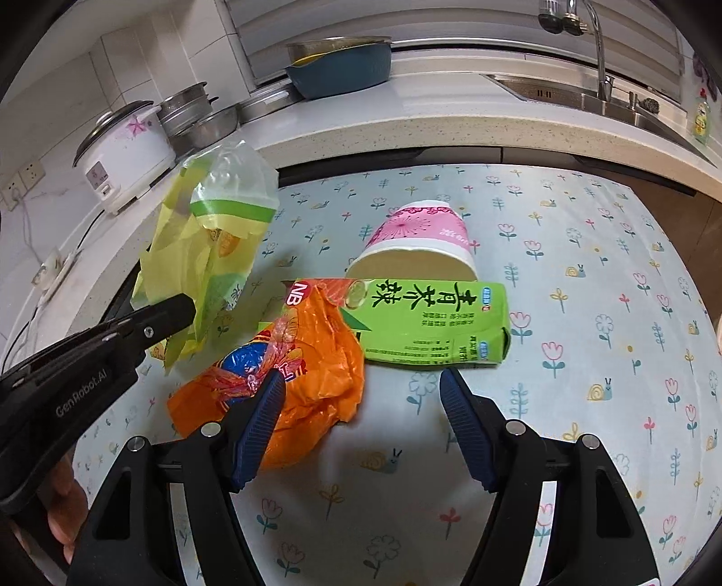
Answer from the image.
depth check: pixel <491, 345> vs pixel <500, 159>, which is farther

pixel <500, 159>

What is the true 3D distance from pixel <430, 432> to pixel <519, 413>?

5.1 cm

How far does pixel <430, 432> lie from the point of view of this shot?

13.6 cm

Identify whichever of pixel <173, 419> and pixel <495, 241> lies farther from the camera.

pixel <495, 241>

